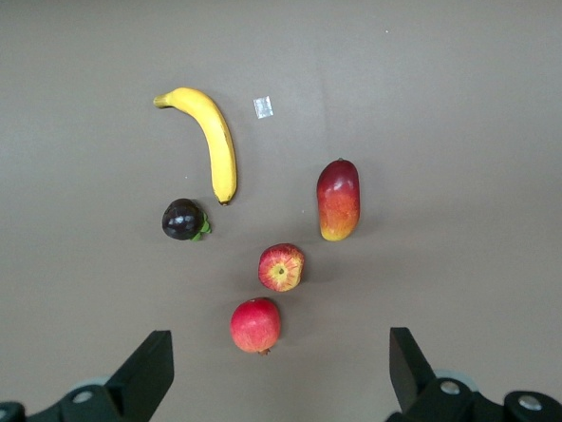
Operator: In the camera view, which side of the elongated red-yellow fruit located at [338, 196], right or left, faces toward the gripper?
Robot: Left
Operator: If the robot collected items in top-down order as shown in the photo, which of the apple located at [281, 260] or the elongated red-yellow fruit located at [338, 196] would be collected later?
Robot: The apple
